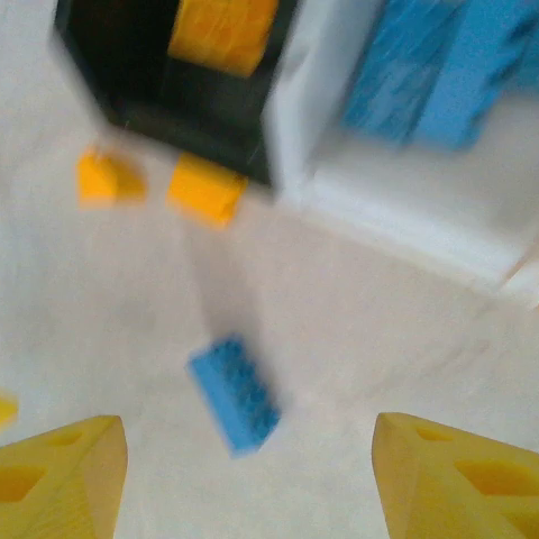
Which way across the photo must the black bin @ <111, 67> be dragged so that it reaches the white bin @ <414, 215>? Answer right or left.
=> Right.
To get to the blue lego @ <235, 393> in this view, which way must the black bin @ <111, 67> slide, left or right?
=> Right.
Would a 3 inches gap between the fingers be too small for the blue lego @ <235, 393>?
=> Nope.
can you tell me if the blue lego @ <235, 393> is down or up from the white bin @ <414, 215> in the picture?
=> Down.
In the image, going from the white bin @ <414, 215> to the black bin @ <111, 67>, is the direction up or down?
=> Up.
